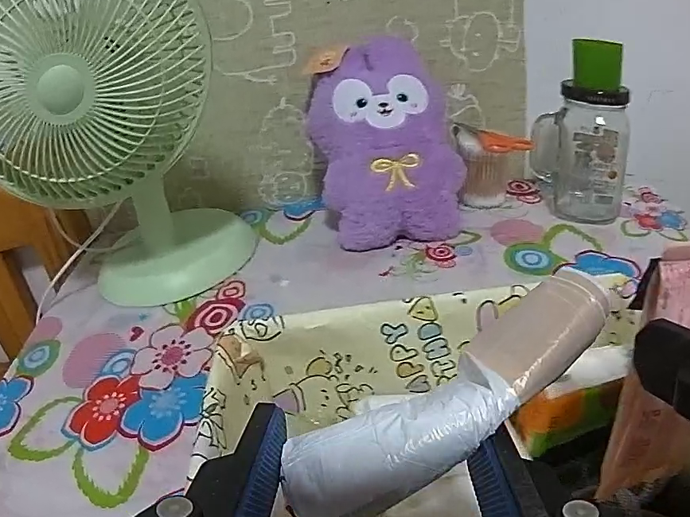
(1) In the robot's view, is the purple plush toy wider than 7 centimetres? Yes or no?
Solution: yes
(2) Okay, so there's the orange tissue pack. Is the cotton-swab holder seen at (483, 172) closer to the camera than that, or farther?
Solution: farther
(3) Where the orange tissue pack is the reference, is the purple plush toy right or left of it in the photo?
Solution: left
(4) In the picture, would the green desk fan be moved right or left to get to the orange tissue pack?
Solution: right
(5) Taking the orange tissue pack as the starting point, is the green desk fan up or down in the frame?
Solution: up
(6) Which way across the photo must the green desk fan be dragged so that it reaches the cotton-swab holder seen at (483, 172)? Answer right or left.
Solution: right
